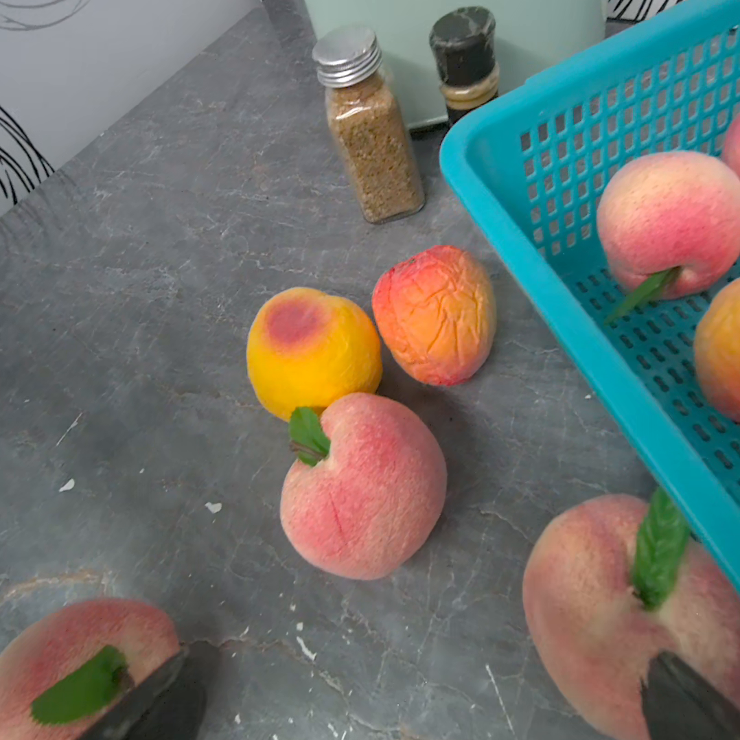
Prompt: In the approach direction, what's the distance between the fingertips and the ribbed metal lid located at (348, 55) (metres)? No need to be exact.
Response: 0.26 metres.

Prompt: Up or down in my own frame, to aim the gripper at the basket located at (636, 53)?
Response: Up.

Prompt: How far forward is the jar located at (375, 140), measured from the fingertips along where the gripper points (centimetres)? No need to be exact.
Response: 28 centimetres.

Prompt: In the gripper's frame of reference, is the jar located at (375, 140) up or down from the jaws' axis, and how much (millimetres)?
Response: Up 75 millimetres.

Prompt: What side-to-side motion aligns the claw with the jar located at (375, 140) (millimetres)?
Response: Left 36 millimetres.

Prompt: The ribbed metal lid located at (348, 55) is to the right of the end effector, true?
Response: No.

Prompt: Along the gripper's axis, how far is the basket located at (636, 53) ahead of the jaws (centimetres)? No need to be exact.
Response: 22 centimetres.

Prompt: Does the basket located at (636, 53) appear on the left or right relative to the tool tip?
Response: Right.

